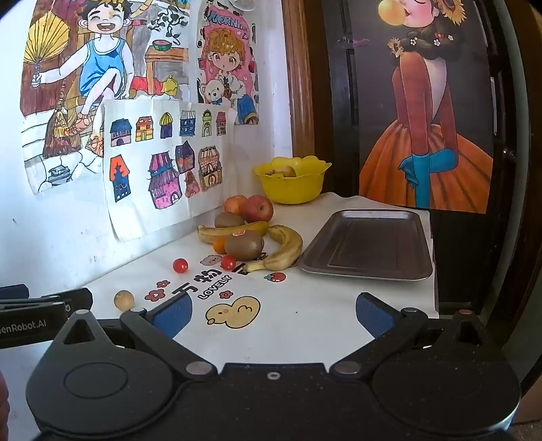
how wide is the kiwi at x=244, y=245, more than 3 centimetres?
Yep
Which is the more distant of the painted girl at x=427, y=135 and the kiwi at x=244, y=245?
painted girl
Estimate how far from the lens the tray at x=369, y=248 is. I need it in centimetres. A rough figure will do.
44
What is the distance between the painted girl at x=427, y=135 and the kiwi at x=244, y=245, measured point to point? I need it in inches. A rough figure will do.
34
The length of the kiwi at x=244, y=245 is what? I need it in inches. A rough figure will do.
3
